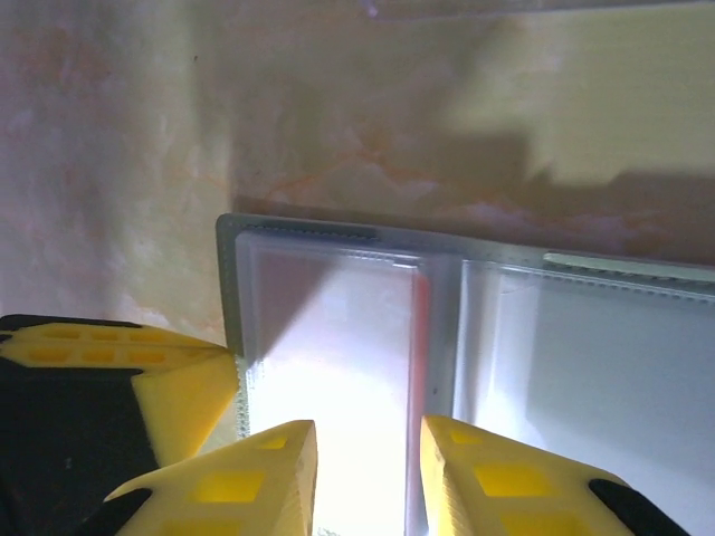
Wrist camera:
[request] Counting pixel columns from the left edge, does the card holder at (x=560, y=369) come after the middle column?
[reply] yes
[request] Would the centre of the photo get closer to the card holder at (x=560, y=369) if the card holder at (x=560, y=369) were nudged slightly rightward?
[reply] no
